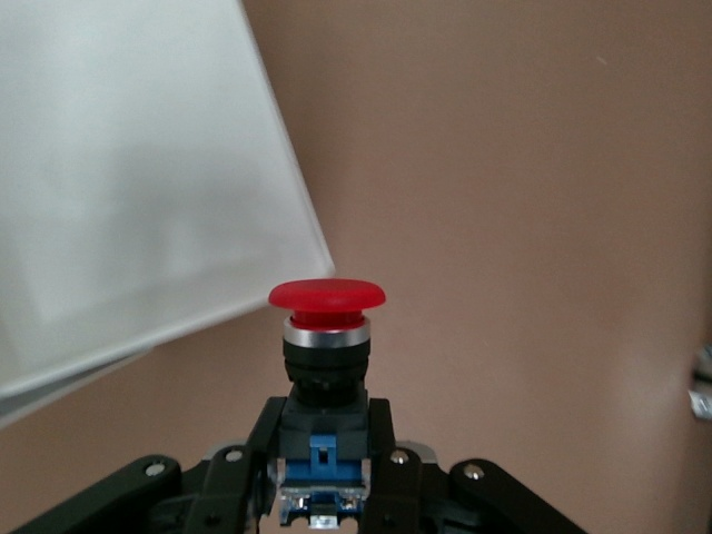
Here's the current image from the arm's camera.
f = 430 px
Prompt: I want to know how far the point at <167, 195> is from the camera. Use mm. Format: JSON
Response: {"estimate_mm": 279}

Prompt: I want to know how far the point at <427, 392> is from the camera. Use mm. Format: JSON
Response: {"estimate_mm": 439}

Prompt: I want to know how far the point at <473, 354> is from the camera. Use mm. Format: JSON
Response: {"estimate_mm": 442}

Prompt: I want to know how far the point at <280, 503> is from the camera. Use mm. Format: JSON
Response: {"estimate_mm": 134}

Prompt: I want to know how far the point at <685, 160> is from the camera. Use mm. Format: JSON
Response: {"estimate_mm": 458}

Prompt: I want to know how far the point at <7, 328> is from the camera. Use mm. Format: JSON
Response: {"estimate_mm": 270}

